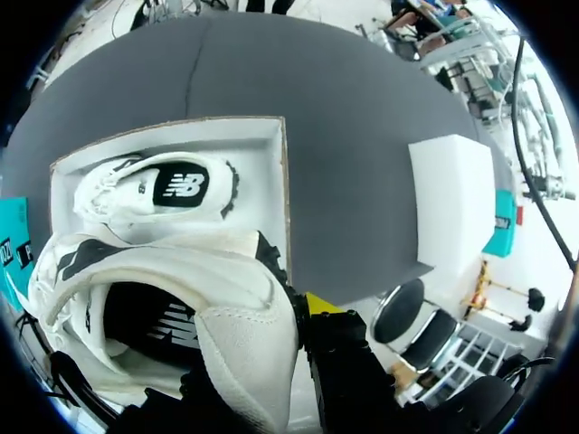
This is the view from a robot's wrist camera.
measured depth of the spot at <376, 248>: 37.2 cm
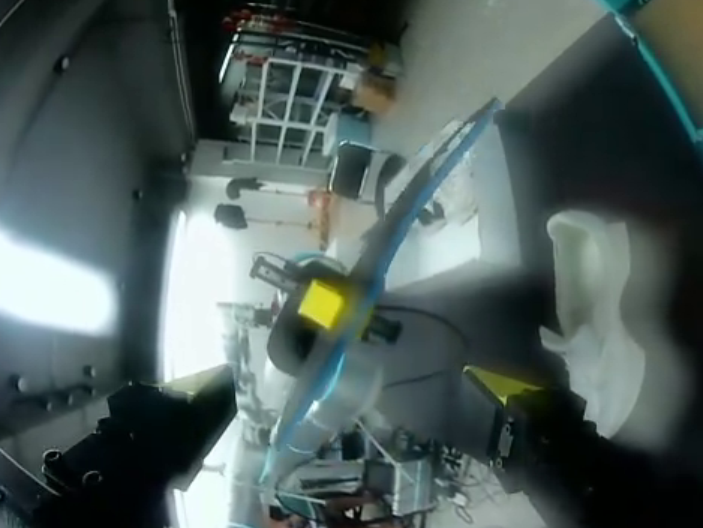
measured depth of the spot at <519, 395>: 7.5 cm
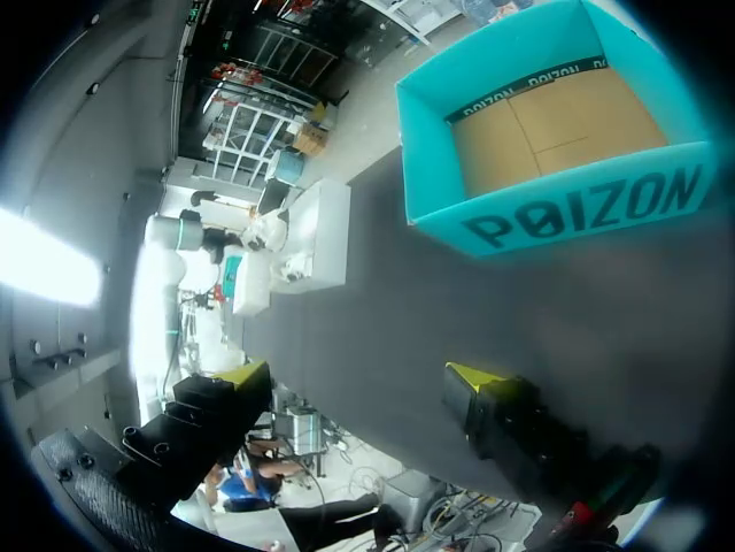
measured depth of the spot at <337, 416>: 57.3 cm
